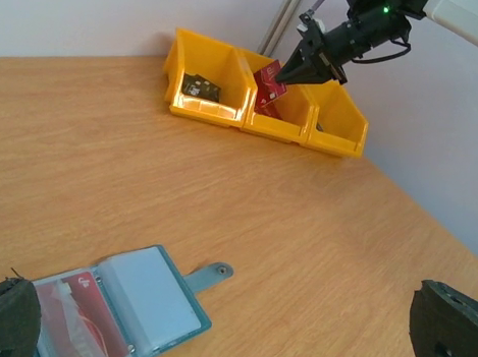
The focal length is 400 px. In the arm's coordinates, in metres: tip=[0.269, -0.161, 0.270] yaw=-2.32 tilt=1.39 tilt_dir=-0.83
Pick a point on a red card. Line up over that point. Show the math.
Red card: at (84, 333)
Where the gripper would land: below the image
Error right in the image ≈ -0.020 m
Error up in the image ≈ 0.115 m
Image right, in the arm's axes = (cos(yaw), sin(yaw)) = (cos(-2.32), sin(-2.32)) = (-0.681, -0.732)
Image up, in the arm's axes = (-sin(yaw), cos(yaw)) = (0.732, -0.681)
Move = error right * image right + error up * image up = -0.020 * (-0.681, -0.732) + 0.115 * (0.732, -0.681) = (0.098, -0.064) m
Goal = tip + move = (0.269, -0.161) + (0.098, -0.064) = (0.367, -0.225) m
Length of the move = sqrt(0.098^2 + (-0.064)^2) = 0.117 m
Lined up before the move (within 0.02 m)? 0.117 >= 0.02, so no
